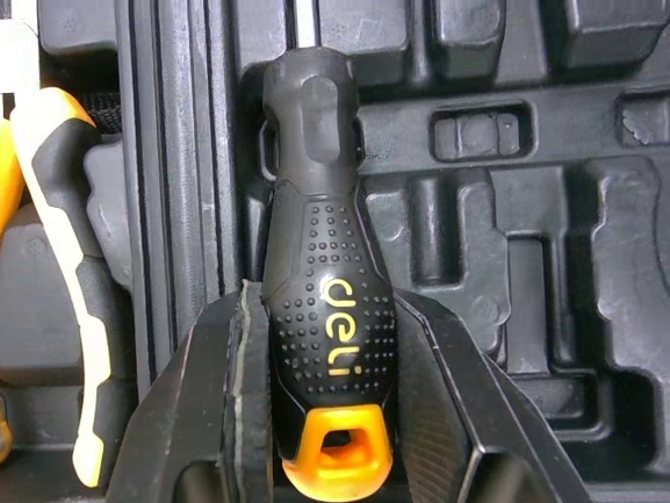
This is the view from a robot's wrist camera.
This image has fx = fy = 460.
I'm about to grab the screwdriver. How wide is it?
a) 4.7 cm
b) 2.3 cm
b
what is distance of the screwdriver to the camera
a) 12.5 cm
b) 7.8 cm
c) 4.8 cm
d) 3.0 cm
b
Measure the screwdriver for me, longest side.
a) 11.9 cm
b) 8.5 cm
b
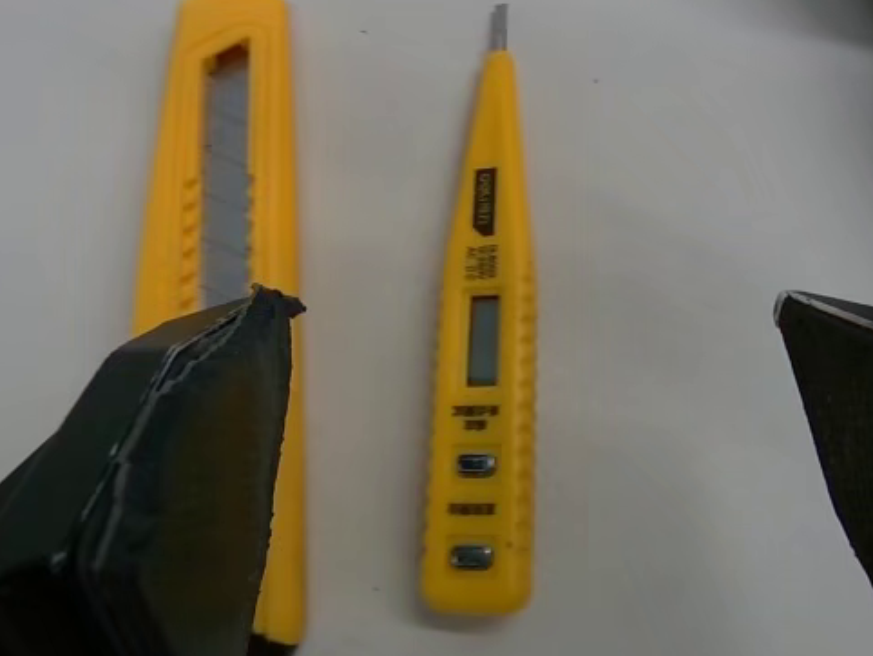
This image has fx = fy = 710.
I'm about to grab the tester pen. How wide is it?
1.8 cm
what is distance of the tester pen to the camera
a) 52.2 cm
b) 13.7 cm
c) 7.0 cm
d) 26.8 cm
b
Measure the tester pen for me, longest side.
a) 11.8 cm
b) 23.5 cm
a
